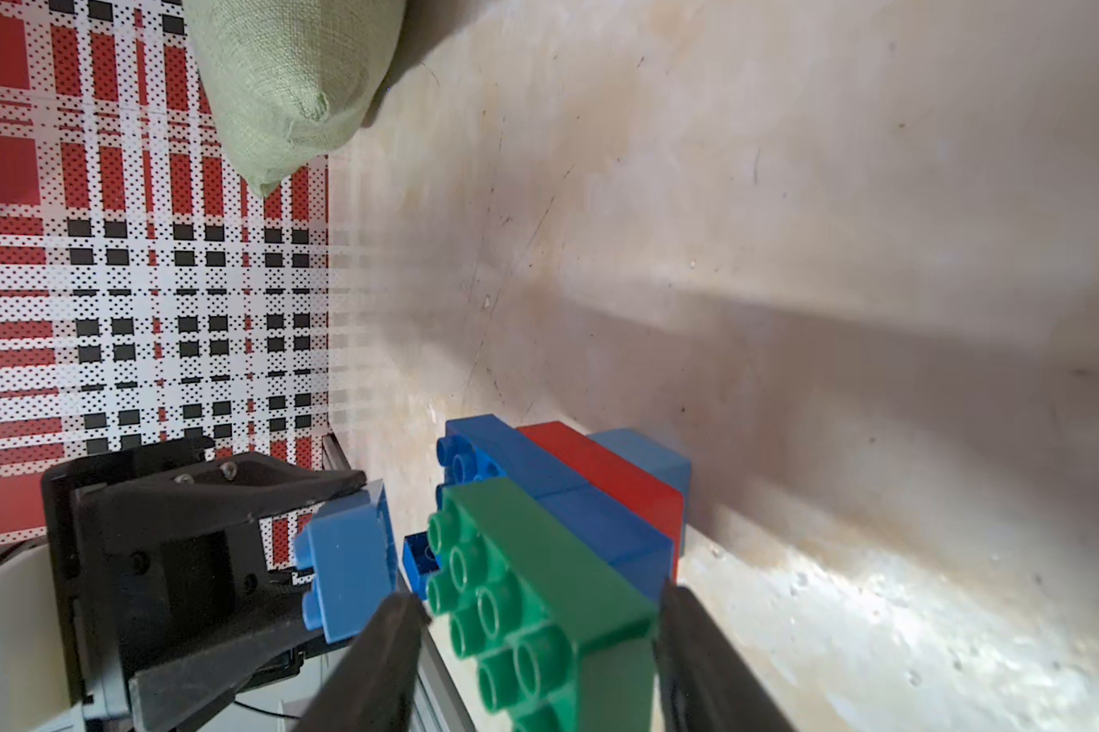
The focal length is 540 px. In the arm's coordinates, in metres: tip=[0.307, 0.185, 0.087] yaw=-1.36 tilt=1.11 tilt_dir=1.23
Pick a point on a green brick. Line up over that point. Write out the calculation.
Green brick: pixel (555, 618)
Where the gripper would land: (533, 634)
Gap right in the image ≈ 0.008 m
Gap up in the image ≈ 0.005 m
Image right, in the arm's axes = (cos(yaw), sin(yaw)) = (cos(-1.36), sin(-1.36)) = (0.209, -0.978)
Image up, in the arm's axes = (-sin(yaw), cos(yaw)) = (0.978, 0.209)
Move = gap right × image right + gap up × image up = 0.008 × (0.209, -0.978) + 0.005 × (0.978, 0.209) = (0.007, -0.007) m
Goal = tip + move = (0.307, 0.185) + (0.007, -0.007) = (0.314, 0.178) m
Length of the move = √(0.007² + (-0.007)²) = 0.010 m
Lined up already (within 0.02 m)? 0.010 < 0.02, so yes
